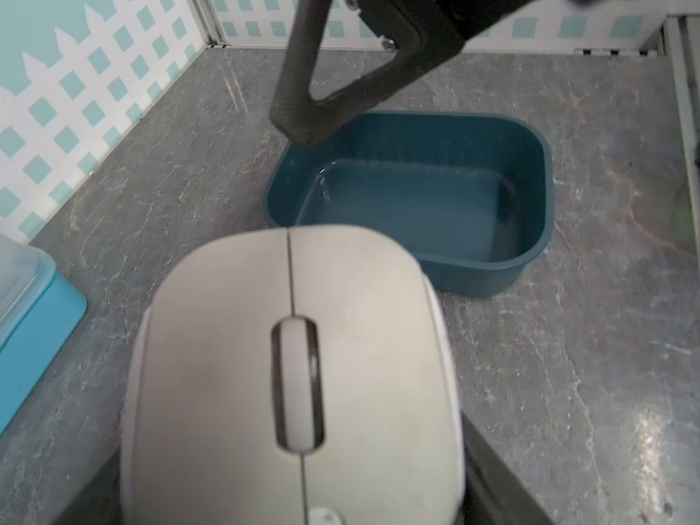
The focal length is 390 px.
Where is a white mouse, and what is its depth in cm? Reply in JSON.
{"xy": [248, 445], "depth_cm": 5.7}
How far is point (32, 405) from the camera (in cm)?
37.3
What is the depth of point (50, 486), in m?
0.325
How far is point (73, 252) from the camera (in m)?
0.488
